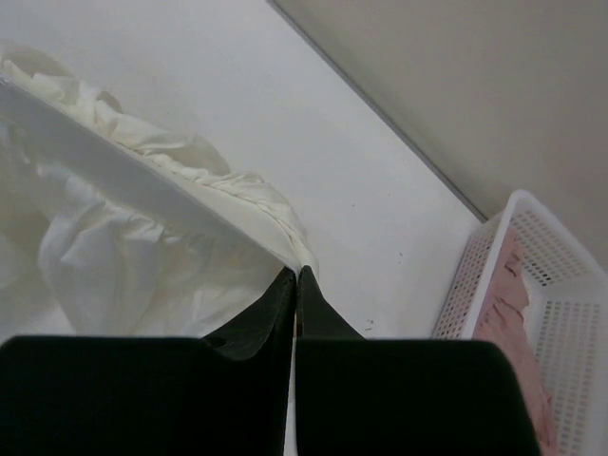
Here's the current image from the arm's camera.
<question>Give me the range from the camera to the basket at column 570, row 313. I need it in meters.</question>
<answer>The depth is 0.623m.</answer>
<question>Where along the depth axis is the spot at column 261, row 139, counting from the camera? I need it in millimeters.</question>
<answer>I'd estimate 501mm.</answer>
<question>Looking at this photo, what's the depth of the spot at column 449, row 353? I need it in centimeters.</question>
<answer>Its depth is about 3.3cm.</answer>
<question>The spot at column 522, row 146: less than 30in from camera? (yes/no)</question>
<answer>Yes.</answer>
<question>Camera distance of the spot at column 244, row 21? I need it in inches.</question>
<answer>21.2in or so.</answer>
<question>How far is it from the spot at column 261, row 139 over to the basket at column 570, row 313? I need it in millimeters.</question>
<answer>About 583mm apart.</answer>
